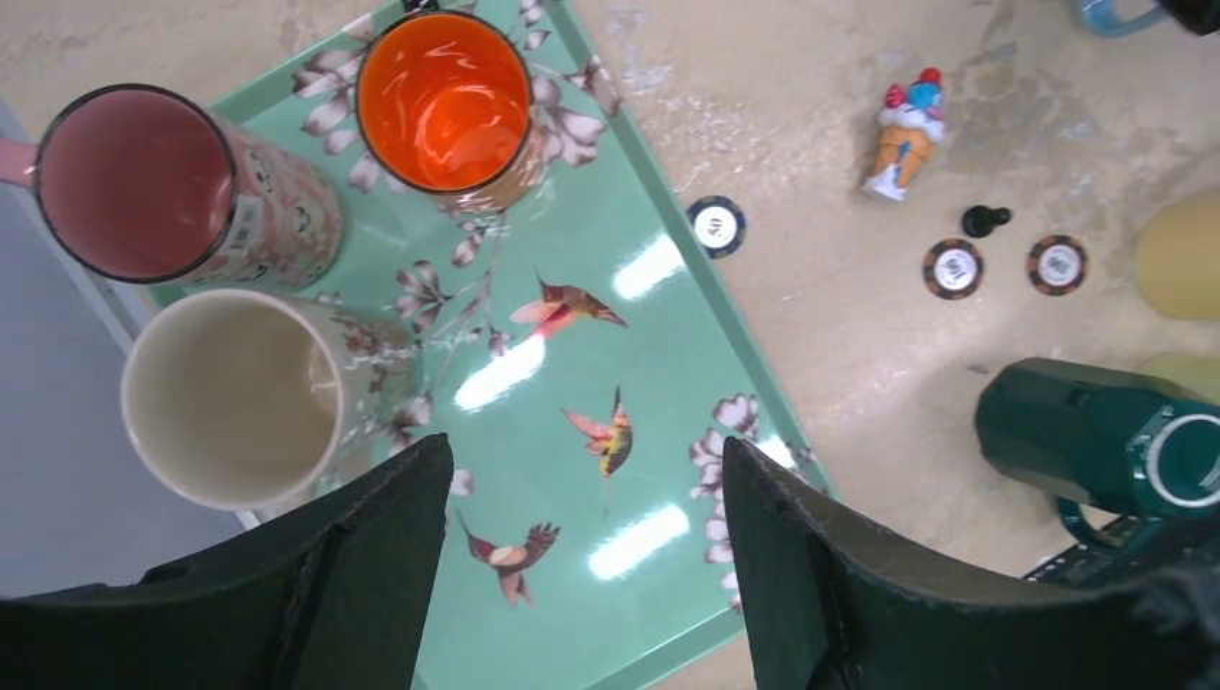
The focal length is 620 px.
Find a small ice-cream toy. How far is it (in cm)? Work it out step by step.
Position in the image: (912, 115)
Endpoints: (895, 199), (924, 70)
Apparent size = sqrt((924 - 895)**2 + (199 - 70)**2) = 132 px
Actual size ~ 7.9 cm
Depth = focal length * actual size / apparent size = 620 * 7.9 / 132 = 37.1 cm
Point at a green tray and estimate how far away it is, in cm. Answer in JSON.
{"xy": [629, 607], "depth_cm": 40.7}
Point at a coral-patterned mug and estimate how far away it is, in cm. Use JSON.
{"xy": [180, 201], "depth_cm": 30.8}
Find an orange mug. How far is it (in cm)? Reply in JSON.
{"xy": [455, 137], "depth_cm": 37.9}
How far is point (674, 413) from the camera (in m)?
0.400
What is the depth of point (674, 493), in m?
0.403
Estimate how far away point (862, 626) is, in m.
0.067
